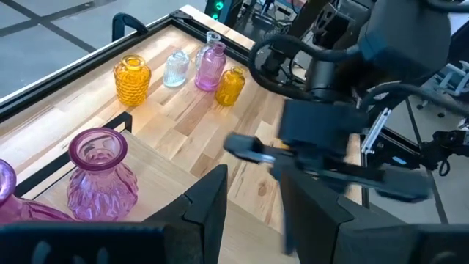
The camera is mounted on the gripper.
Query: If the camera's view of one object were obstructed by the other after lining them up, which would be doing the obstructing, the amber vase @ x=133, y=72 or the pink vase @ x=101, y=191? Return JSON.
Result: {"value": "the pink vase"}
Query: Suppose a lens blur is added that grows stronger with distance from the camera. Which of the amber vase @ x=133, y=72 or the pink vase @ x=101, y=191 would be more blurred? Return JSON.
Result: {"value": "the amber vase"}
